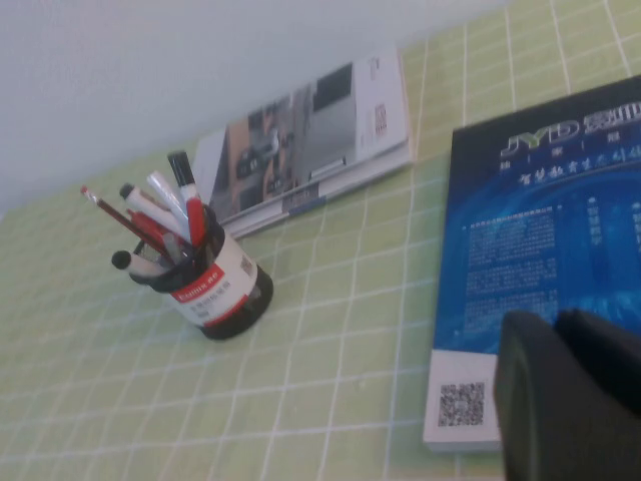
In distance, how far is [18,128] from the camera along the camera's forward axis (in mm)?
941

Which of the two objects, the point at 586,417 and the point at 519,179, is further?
the point at 519,179

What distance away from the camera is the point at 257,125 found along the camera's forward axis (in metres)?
0.765

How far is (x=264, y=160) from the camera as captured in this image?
696 mm

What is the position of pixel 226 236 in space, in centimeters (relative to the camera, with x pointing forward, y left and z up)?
(53.8, 7.6, 0.9)

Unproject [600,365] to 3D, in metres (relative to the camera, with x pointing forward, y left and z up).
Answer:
(0.097, -0.046, -0.019)

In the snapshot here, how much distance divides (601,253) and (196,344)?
1.188 ft

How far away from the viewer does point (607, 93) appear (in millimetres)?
459

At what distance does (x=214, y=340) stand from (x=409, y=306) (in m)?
0.195

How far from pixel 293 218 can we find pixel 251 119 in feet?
0.703

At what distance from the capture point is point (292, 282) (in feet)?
1.845

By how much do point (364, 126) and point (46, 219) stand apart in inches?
23.61

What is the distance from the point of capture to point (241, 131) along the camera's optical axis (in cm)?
78.0

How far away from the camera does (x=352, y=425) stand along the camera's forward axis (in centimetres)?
42.3

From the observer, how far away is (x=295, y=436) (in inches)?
17.40

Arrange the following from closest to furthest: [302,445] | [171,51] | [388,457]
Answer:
[388,457], [302,445], [171,51]

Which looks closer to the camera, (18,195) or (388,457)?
(388,457)

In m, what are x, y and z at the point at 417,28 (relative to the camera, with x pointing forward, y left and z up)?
(0.725, -0.124, 0.261)

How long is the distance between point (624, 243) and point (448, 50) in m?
0.398

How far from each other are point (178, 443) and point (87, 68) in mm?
561

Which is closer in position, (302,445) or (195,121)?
(302,445)

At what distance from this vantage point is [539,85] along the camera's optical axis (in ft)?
1.852

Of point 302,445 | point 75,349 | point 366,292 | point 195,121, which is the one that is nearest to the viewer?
point 302,445
